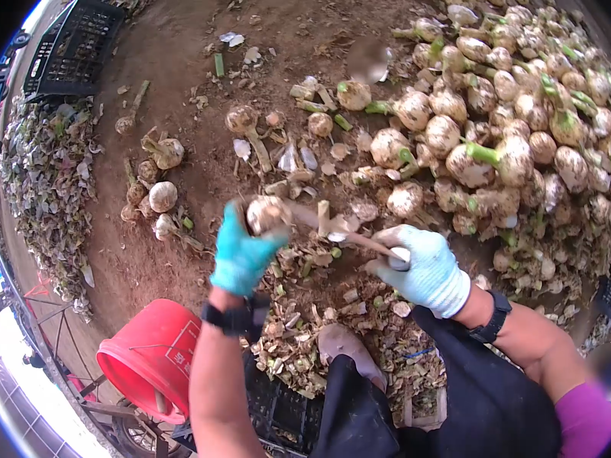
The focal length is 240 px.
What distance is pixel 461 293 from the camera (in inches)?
7.60

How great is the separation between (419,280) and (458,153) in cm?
16.8

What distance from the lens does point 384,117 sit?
330 mm

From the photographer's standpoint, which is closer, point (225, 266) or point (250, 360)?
point (225, 266)

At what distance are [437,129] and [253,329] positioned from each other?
355 millimetres

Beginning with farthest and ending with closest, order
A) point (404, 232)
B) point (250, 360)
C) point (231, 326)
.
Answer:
point (250, 360)
point (231, 326)
point (404, 232)

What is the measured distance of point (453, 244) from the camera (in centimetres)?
36.5

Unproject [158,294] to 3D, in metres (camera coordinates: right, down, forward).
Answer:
(-0.385, 0.166, 0.511)

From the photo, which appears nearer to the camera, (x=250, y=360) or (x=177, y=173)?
(x=177, y=173)

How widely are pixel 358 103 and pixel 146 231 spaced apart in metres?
0.520

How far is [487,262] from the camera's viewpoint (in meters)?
0.363

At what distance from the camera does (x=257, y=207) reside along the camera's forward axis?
11.33 inches

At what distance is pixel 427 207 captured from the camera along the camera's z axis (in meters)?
0.357

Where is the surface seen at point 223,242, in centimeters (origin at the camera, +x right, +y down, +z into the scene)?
(-9.6, 1.5, 26.4)

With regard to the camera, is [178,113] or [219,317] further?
[178,113]

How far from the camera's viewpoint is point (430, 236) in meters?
0.215

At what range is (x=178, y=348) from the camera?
39.0 centimetres

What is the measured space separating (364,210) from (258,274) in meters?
0.201

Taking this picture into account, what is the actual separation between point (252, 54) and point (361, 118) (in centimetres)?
22.8

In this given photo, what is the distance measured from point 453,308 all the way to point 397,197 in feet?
0.605

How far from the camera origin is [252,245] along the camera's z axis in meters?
0.260

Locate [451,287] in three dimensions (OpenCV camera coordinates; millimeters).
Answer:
(143, 58, 195)

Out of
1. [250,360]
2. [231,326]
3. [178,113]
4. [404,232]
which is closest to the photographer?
[404,232]
